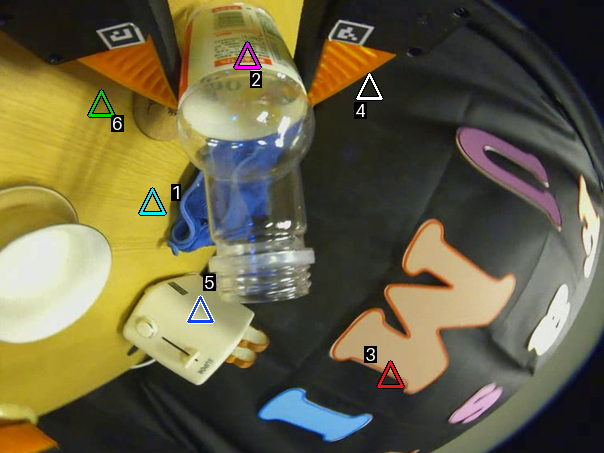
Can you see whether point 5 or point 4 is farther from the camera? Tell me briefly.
As for point 5 and point 4, the farther away is point 4.
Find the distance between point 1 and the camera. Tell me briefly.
The camera is separated from point 1 by 20.5 centimeters.
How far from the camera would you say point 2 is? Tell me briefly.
Seen from the camera, point 2 lies at a depth of 8.4 centimeters.
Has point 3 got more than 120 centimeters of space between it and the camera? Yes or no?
No.
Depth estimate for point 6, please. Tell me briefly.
The distance from the camera to point 6 is 9.3 centimeters.
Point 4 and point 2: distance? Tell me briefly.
The real-world distance between point 4 and point 2 is approximately 55.7 centimeters.
